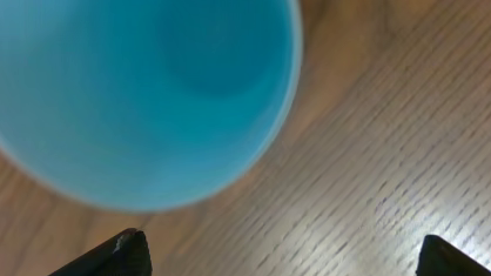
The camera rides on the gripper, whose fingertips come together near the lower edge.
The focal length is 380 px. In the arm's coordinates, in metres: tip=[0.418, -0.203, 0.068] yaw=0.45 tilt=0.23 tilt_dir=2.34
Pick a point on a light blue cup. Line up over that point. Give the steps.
Light blue cup: at (153, 48)
Spot straight below the gripper: (291, 167)
Error right in the image ~ -0.057 m
Error up in the image ~ 0.052 m
Image right, in the arm's axes = (cos(yaw), sin(yaw)) = (cos(0.45), sin(0.45)) = (0.900, 0.435)
Image up, in the arm's axes = (-sin(yaw), cos(yaw)) = (-0.435, 0.900)
Move = error right * image right + error up * image up = -0.057 * (0.900, 0.435) + 0.052 * (-0.435, 0.900) = (-0.074, 0.022) m
Goal = tip + move = (0.418, -0.203) + (-0.074, 0.022) = (0.344, -0.181) m
Length of the move = sqrt((-0.074)**2 + 0.022**2) = 0.077 m
Lined up before the move (within 0.02 m)? 0.077 >= 0.02, so no
